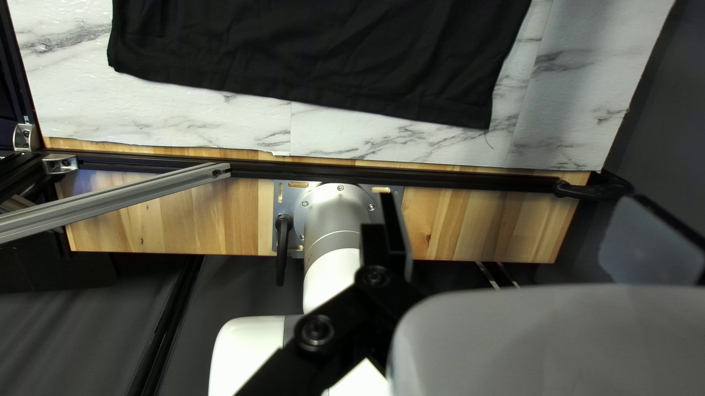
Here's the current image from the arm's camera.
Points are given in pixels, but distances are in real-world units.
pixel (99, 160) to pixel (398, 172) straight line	394 mm.
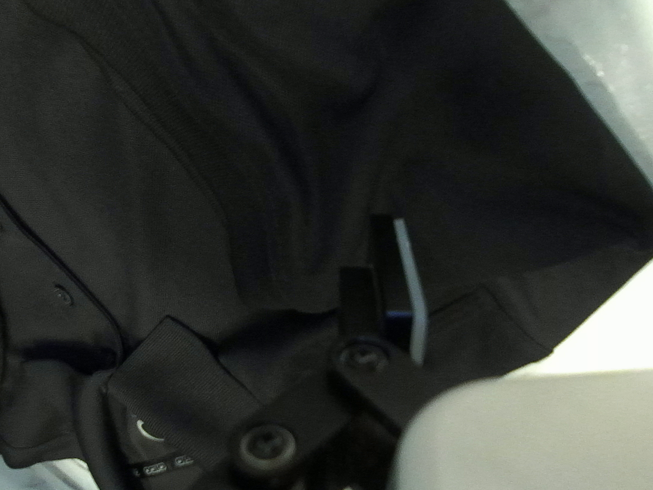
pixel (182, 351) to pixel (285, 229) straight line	98 mm.
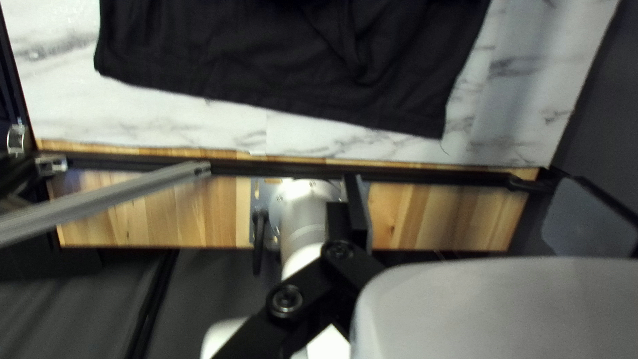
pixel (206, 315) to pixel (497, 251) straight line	680 mm.
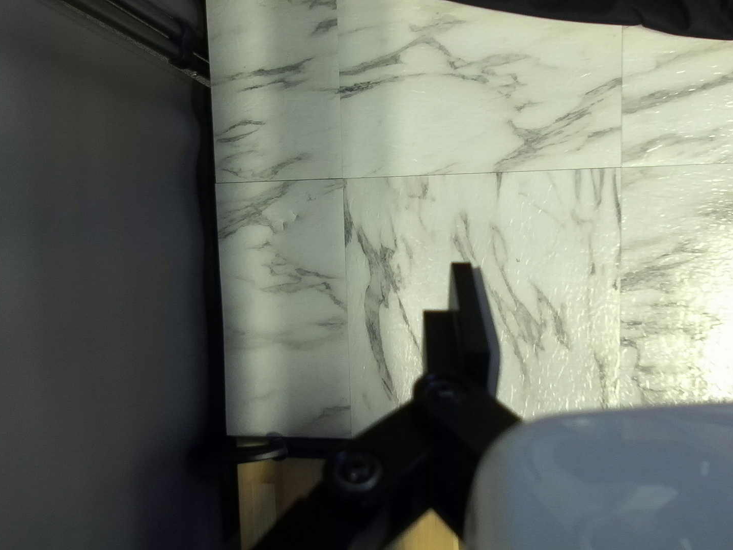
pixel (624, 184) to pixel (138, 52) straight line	523 mm.
